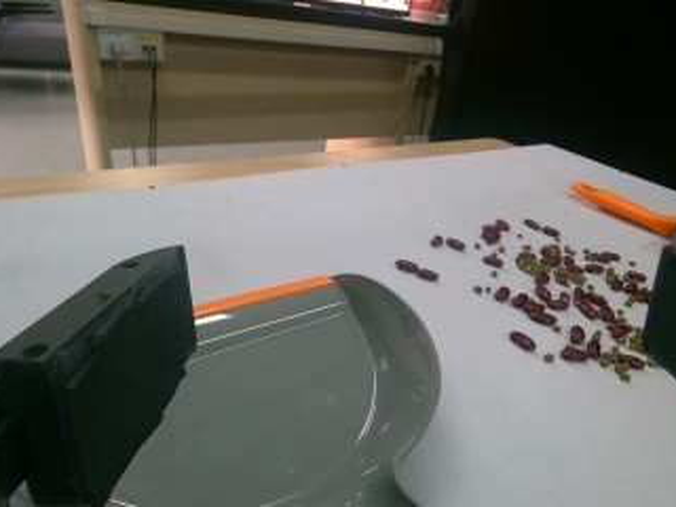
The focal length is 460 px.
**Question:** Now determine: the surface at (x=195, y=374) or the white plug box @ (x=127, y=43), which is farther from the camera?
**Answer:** the white plug box @ (x=127, y=43)

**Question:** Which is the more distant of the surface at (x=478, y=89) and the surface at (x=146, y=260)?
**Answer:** the surface at (x=478, y=89)

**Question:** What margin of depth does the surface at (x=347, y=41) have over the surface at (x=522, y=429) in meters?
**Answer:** 1.404 metres

